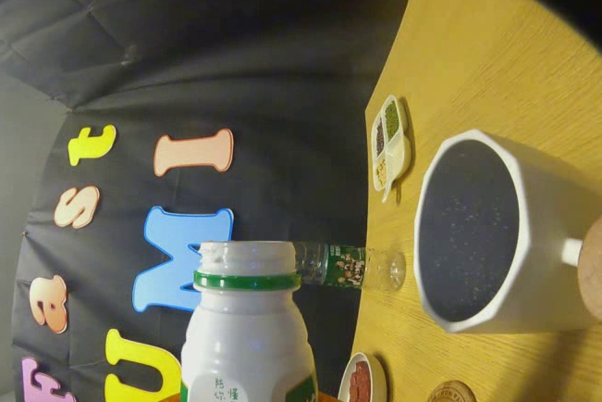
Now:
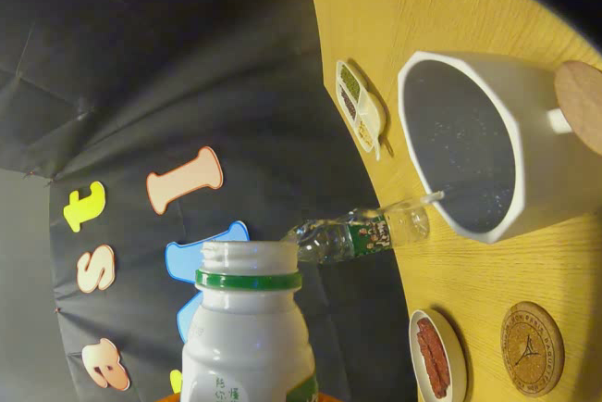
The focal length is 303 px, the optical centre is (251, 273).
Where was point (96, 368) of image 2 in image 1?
[40, 302]
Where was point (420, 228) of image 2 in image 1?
[394, 280]
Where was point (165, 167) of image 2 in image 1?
[180, 134]
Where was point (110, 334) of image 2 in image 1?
[65, 274]
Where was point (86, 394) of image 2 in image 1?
[20, 325]
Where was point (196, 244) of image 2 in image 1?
[183, 217]
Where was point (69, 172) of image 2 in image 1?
[90, 109]
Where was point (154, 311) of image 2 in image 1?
[117, 266]
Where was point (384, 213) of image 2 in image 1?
[366, 254]
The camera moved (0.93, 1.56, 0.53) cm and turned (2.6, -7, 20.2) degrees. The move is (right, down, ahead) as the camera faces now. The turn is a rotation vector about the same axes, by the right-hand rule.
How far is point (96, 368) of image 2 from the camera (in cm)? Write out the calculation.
Same point in image 1: (40, 302)
Lens distortion: too large to triangulate
Depth: about 107.4 cm
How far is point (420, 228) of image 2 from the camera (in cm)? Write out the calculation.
Same point in image 1: (394, 280)
Lens distortion: too large to triangulate
Depth: about 33.1 cm
